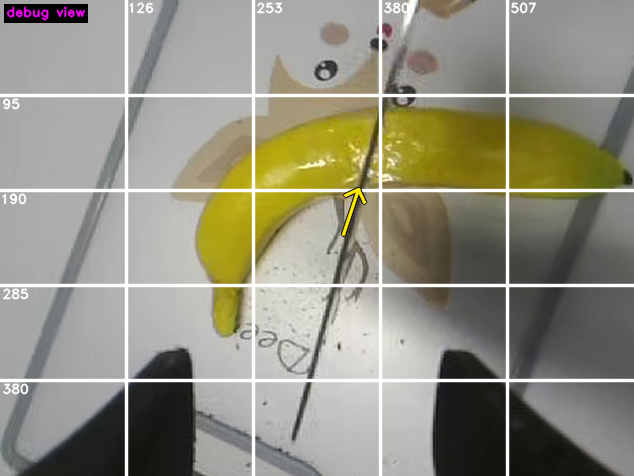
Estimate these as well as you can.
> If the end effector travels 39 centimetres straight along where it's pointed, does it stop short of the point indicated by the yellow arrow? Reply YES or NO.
NO
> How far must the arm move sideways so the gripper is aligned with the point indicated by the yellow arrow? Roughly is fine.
I'd say 2 centimetres right.
